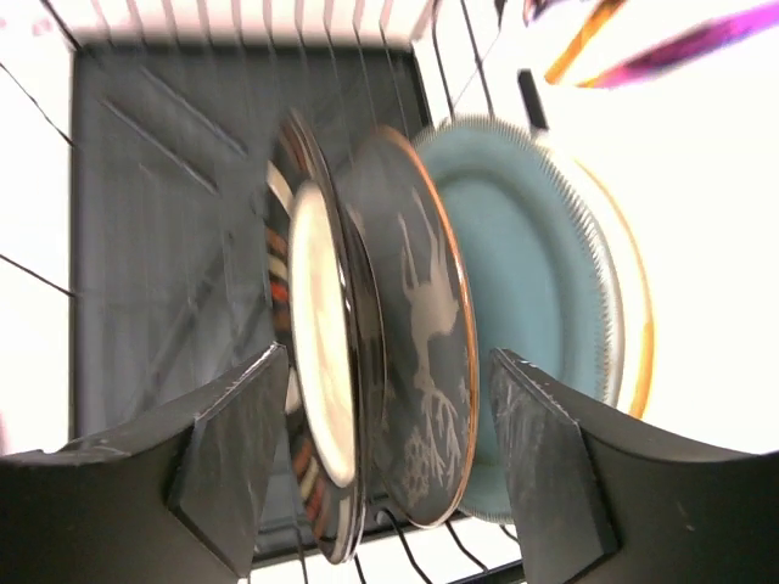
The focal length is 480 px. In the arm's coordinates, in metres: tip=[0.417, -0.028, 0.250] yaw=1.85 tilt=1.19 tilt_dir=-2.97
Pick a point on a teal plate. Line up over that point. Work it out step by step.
Teal plate: at (539, 267)
Where the gripper would land: (365, 371)
Offset right in the picture: about 0.081 m
Offset up in the picture: about 0.052 m
Picture right, in the arm's axes = (cos(yaw), sin(yaw)) = (cos(1.85), sin(1.85)) = (-0.276, 0.961)
Picture up, in the arm's axes = (-sin(yaw), cos(yaw)) = (-0.961, -0.276)
Move = offset right * picture right + offset up * picture up = 0.081 * (-0.276, 0.961) + 0.052 * (-0.961, -0.276) = (-0.072, 0.063) m
Target = tip + move = (0.417, -0.028) + (-0.072, 0.063) = (0.345, 0.035) m
Length of the move = sqrt((-0.072)^2 + 0.063^2) = 0.096 m
Already lined up (within 0.02 m)? 0.096 >= 0.02, so no
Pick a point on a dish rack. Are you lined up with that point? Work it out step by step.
Dish rack: at (141, 57)
Where the gripper would land: (365, 371)
Offset right in the picture: about -0.161 m
Offset up in the picture: about 0.285 m
Picture right, in the arm's axes = (cos(yaw), sin(yaw)) = (cos(1.85), sin(1.85)) = (-0.276, 0.961)
Picture up, in the arm's axes = (-sin(yaw), cos(yaw)) = (-0.961, -0.276)
Move = offset right * picture right + offset up * picture up = -0.161 * (-0.276, 0.961) + 0.285 * (-0.961, -0.276) = (-0.229, -0.233) m
Target = tip + move = (0.417, -0.028) + (-0.229, -0.233) = (0.188, -0.261) m
Length of the move = sqrt((-0.229)^2 + (-0.233)^2) = 0.327 m
Lined up (within 0.02 m)? 0.327 >= 0.02, so no
